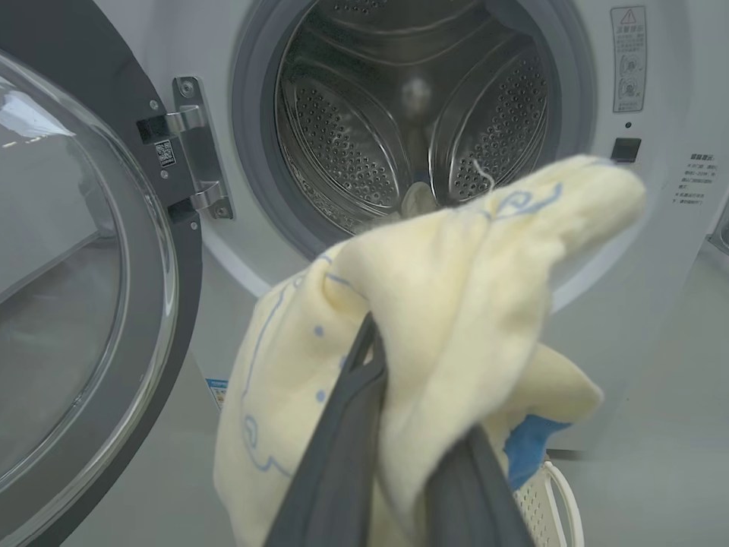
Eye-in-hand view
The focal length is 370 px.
What's the camera's distance to the spot at (213, 52)? Report lengths in m.
Answer: approx. 0.318 m
What's the camera's distance to the spot at (409, 254)? Report lengths in m.
Answer: approx. 0.086 m
What's the camera's distance to the spot at (623, 391)? Report lengths in m.
Answer: approx. 0.442 m
What's the camera's distance to the spot at (711, 298)? Report lengths in m.
Answer: approx. 0.830 m
What's the camera's distance to the spot at (653, 164)? Report lengths in m.
Answer: approx. 0.297 m
What's the camera's distance to the spot at (403, 327)? Report lengths in m.
Answer: approx. 0.078 m
